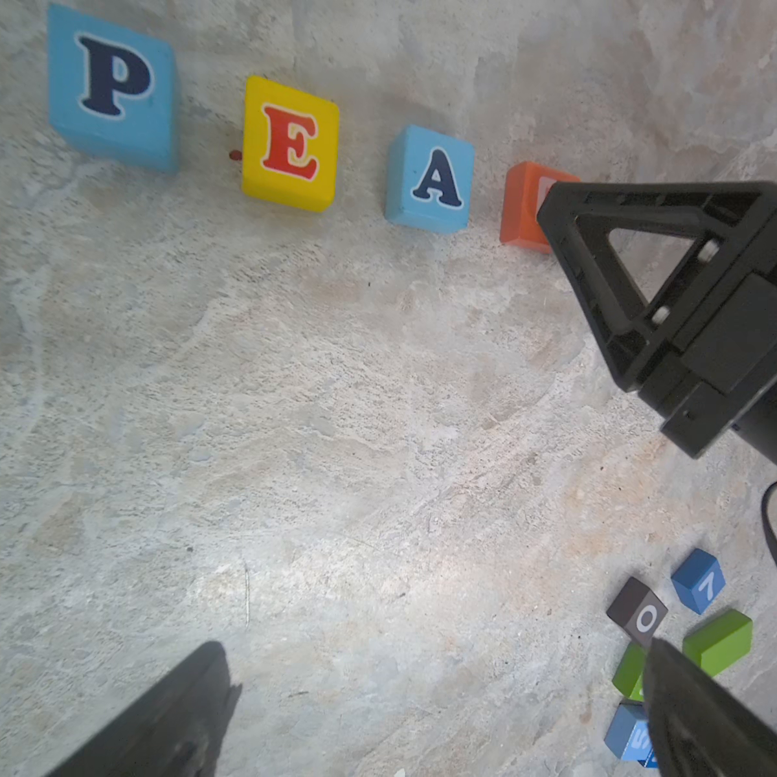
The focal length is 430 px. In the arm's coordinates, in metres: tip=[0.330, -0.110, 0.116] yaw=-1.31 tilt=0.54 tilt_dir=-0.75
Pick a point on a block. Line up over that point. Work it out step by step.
Block: pixel (109, 68)
Going straight down, the gripper lands at: (331, 491)
Error right in the image ≈ -0.057 m
Error up in the image ≈ 0.131 m
Image right, in the arm's axes = (cos(yaw), sin(yaw)) = (cos(-1.31), sin(-1.31)) = (0.258, -0.966)
Image up, in the arm's axes = (-sin(yaw), cos(yaw)) = (0.966, 0.258)
Move = error right × image right + error up × image up = -0.057 × (0.258, -0.966) + 0.131 × (0.966, 0.258) = (0.112, 0.089) m
Target = tip + move = (0.330, -0.110) + (0.112, 0.089) = (0.442, -0.021) m
Length of the move = √(0.112² + 0.089²) = 0.143 m
Already lined up (within 0.02 m)? 0.143 ≥ 0.02, so no
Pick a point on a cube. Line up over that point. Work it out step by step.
Cube: pixel (291, 133)
Going straight down, the gripper lands at: (331, 491)
Error right in the image ≈ -0.011 m
Error up in the image ≈ 0.122 m
Image right, in the arm's axes = (cos(yaw), sin(yaw)) = (cos(-1.31), sin(-1.31)) = (0.258, -0.966)
Image up, in the arm's axes = (-sin(yaw), cos(yaw)) = (0.966, 0.258)
Move = error right × image right + error up × image up = -0.011 × (0.258, -0.966) + 0.122 × (0.966, 0.258) = (0.115, 0.042) m
Target = tip + move = (0.330, -0.110) + (0.115, 0.042) = (0.445, -0.068) m
Length of the move = √(0.115² + 0.042²) = 0.122 m
Already lined up (within 0.02 m)? 0.122 ≥ 0.02, so no
